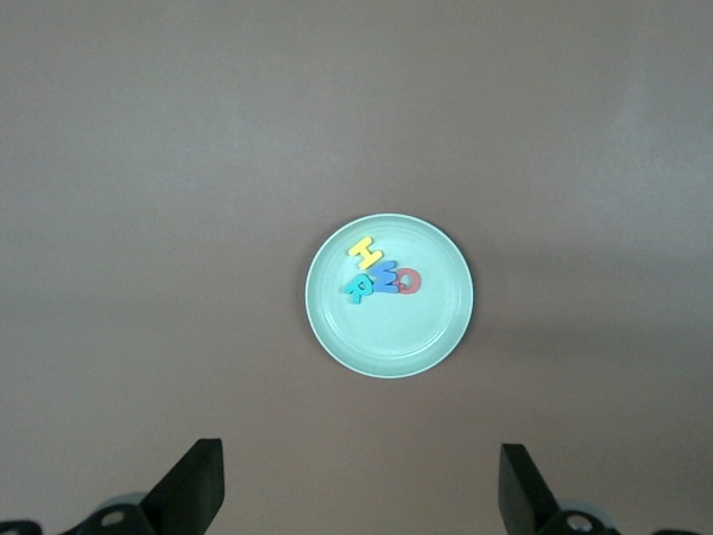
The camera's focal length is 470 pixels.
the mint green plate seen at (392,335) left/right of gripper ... Right
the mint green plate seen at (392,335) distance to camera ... 58.8 centimeters
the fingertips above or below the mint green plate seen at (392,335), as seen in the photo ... Below
